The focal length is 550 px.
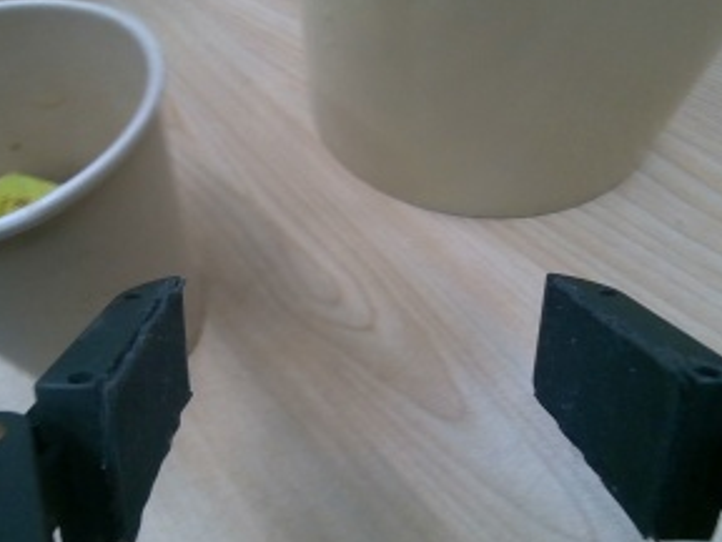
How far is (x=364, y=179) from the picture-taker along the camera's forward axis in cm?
19.6

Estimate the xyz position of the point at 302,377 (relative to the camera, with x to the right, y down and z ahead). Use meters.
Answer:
(-0.017, 0.030, 0.153)

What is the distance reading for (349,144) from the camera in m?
0.189

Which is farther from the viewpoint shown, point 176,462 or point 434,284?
point 434,284

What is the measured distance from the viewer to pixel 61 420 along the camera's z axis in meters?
0.061

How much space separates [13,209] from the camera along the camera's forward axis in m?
0.137

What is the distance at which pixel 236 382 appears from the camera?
0.152 m

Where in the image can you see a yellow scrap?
[16,196]

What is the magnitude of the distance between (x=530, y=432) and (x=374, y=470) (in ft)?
0.137

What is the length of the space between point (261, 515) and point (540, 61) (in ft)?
0.433

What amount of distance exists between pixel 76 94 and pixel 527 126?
0.396ft

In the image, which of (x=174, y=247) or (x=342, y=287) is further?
(x=342, y=287)

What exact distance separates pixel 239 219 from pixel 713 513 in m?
0.152

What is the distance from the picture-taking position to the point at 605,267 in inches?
7.01

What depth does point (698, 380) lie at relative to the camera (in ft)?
0.222

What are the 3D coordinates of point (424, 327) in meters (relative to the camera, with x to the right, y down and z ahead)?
(0.019, 0.017, 0.164)

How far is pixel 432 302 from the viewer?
0.555ft

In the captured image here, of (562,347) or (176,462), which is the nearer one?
(562,347)
